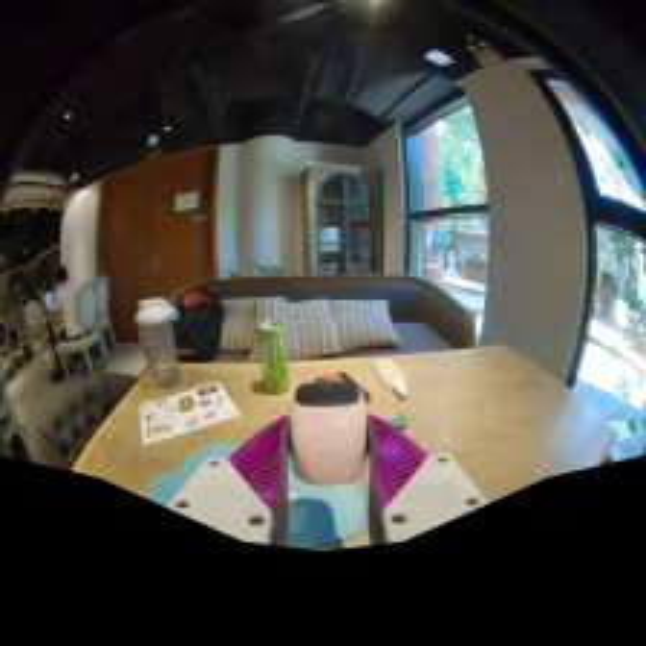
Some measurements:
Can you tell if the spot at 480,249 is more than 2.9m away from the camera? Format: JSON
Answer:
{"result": false}
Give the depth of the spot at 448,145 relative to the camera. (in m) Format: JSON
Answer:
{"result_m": 1.55}
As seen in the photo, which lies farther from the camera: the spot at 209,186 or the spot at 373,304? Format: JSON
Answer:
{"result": "spot at 209,186"}
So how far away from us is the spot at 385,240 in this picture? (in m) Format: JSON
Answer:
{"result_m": 2.60}
